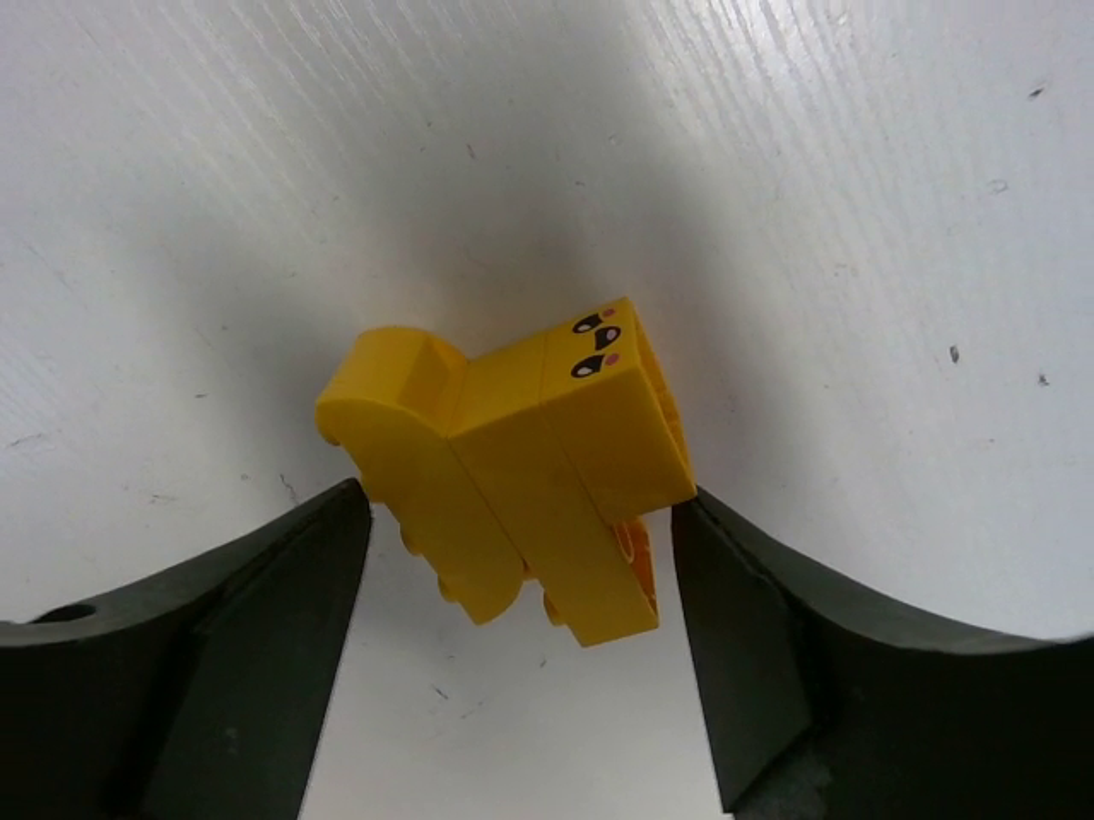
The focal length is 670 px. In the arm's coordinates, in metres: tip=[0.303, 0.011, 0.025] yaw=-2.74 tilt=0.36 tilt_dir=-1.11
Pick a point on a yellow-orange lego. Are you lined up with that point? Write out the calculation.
Yellow-orange lego: pixel (518, 460)
Going straight down, the gripper lands at: (519, 494)
Offset right in the image ≈ 0.001 m
Offset up in the image ≈ 0.020 m
Image right, in the arm's axes = (cos(yaw), sin(yaw)) = (cos(-2.74), sin(-2.74)) = (-0.920, -0.391)
Image up, in the arm's axes = (-sin(yaw), cos(yaw)) = (0.391, -0.920)
Move = offset right × image right + offset up × image up = 0.001 × (-0.920, -0.391) + 0.020 × (0.391, -0.920) = (0.007, -0.019) m
Goal = tip + move = (0.303, 0.011) + (0.007, -0.019) = (0.310, -0.008) m
Distance to move = √(0.007² + (-0.019)²) = 0.02025 m
Lined up (within 0.02 m)? 0.02025 ≥ 0.02, so no
